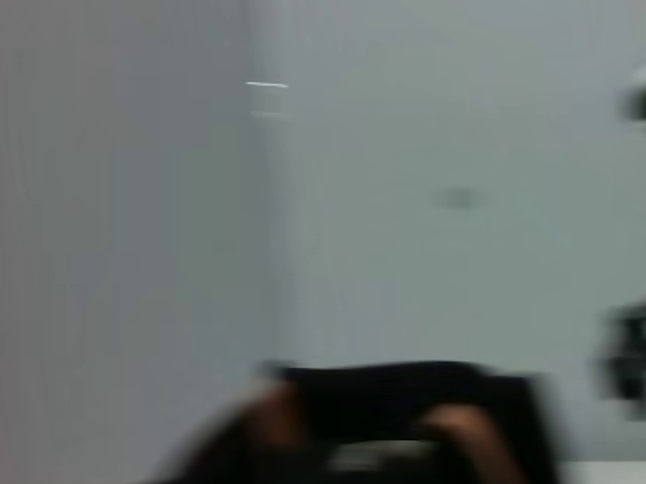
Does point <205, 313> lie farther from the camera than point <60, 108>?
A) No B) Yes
B

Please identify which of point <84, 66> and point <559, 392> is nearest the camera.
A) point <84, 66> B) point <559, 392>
A

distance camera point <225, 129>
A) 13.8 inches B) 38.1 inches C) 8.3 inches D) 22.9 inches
B

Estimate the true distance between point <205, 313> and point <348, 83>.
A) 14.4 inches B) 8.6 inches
A

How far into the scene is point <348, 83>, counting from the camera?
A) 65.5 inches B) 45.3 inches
B

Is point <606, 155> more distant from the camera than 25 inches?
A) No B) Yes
B

